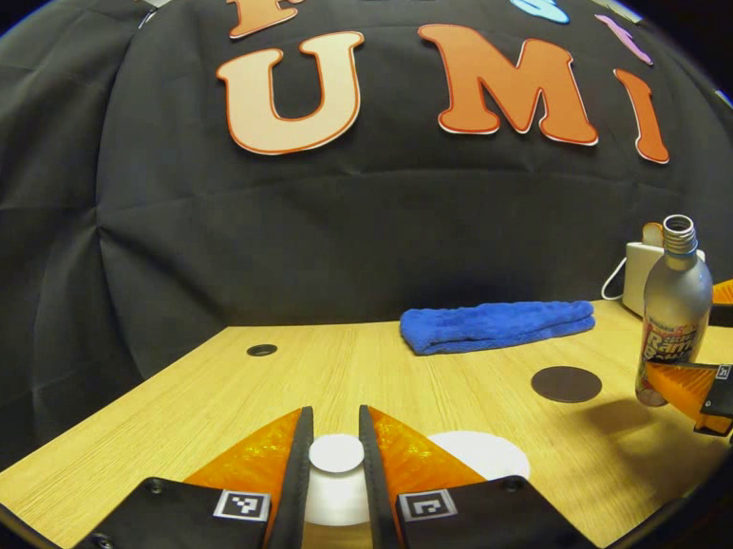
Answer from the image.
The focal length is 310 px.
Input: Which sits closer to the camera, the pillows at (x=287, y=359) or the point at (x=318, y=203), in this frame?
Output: Pillows not visible
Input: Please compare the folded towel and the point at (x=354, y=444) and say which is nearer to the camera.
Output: The point at (x=354, y=444)
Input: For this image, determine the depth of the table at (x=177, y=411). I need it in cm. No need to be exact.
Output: 28 centimeters
